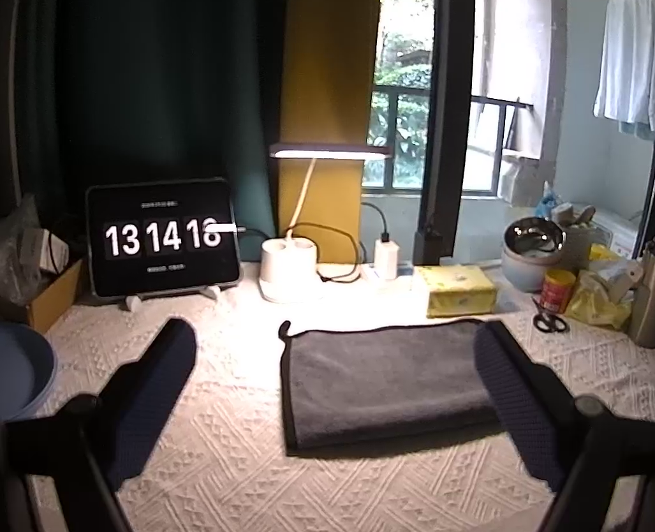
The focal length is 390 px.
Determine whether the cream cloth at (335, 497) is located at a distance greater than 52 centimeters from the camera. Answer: No.
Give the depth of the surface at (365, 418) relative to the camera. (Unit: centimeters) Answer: Around 37.3 centimeters.
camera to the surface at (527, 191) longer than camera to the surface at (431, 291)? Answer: Yes.
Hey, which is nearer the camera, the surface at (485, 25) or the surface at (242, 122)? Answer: The surface at (242, 122).
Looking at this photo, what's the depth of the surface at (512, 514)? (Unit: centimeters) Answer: Around 27.1 centimeters.
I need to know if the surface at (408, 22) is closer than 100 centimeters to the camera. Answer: No.
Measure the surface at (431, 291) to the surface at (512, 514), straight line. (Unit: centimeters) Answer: Around 36.0 centimeters.
